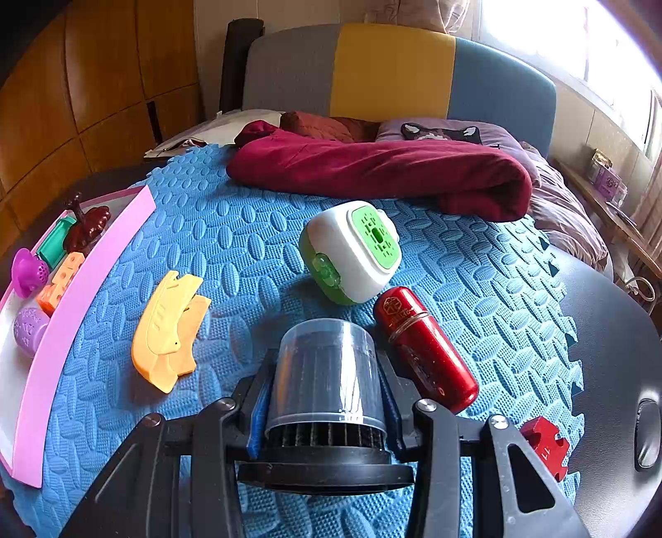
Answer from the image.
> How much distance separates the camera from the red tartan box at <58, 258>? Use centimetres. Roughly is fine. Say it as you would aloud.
not in the image
> Let me know the depth of the blue foam mat at <248, 248>. Use centimetres. Roughly is fine. Say it as you would aloud.
eighteen centimetres
> Using depth, how far is the spot at <428, 276> from the spot at <333, 202>? Use centimetres. Roughly is fine. Say it as you would aloud.
eleven centimetres
